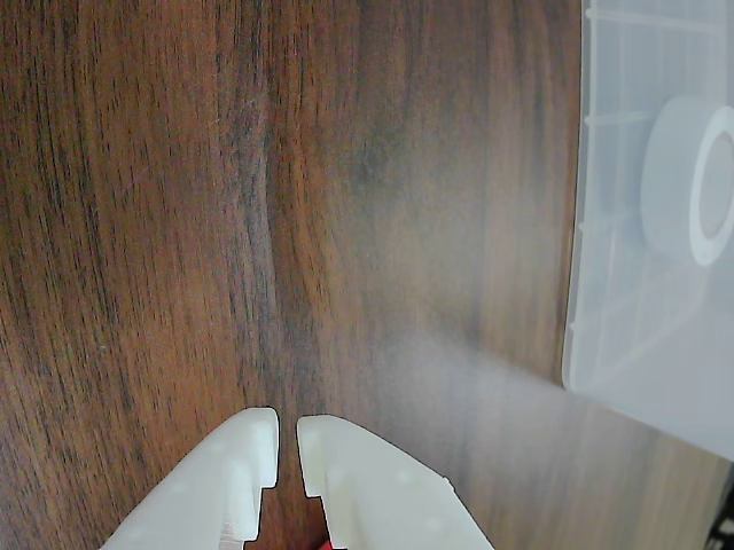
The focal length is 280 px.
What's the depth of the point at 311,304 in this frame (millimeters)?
139 mm
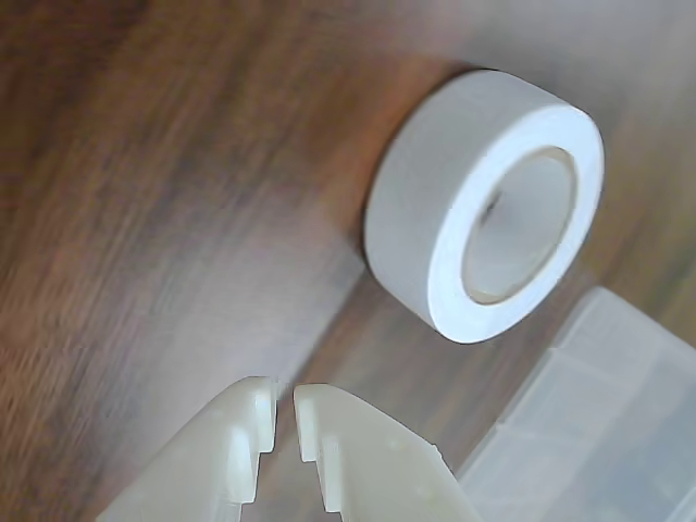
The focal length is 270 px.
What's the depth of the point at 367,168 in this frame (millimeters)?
161 mm
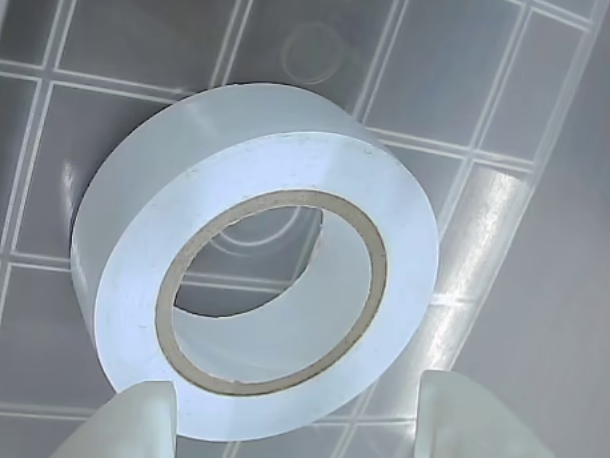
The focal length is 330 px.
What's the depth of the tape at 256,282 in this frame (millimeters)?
213 mm
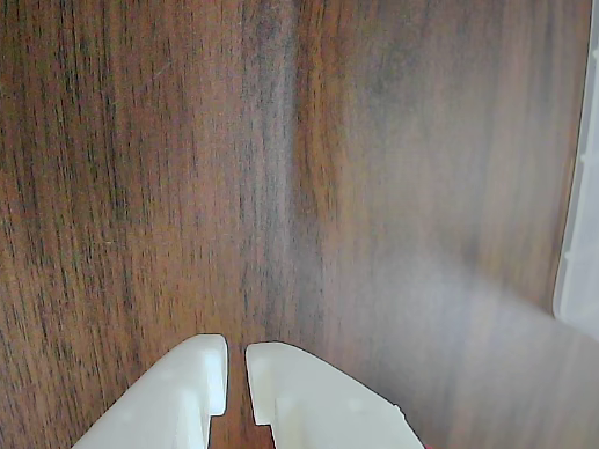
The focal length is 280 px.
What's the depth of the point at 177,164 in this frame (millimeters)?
128 mm
